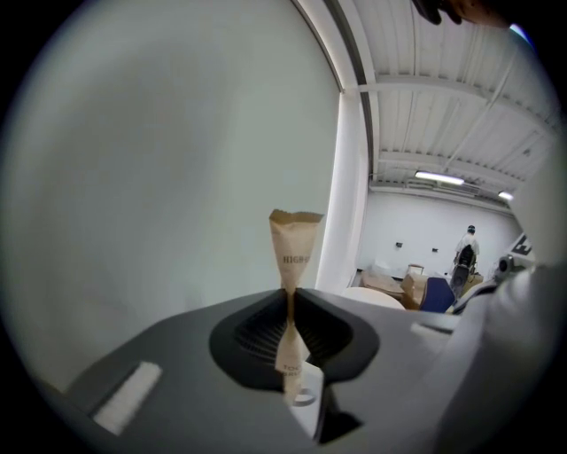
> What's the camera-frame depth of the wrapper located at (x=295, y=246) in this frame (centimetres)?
9.8 cm.
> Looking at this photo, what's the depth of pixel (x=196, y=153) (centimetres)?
19.0 cm.
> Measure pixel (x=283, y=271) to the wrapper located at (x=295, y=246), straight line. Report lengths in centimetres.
2.1 cm.
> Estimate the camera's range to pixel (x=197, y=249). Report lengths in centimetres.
21.8 cm.
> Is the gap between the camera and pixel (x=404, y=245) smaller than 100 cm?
No.
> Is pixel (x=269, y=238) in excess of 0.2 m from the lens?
Yes.
